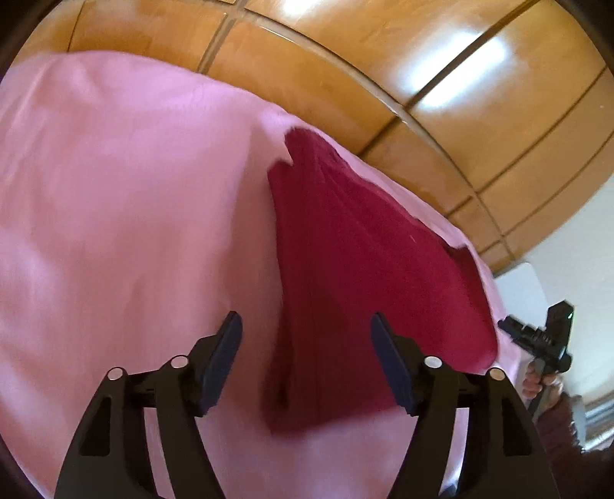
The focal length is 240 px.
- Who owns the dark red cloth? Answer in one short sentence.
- I can't tell from the photo who owns it.
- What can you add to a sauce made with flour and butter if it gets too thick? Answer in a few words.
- A splash of milk or stock
- What's the depth of the pink sheet located at (115, 215) in this frame? (in cm)
- 11.4 centimetres
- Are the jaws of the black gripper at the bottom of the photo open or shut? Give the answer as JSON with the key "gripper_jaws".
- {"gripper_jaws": "open"}
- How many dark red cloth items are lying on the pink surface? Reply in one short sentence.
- There is one dark red cloth item on it.
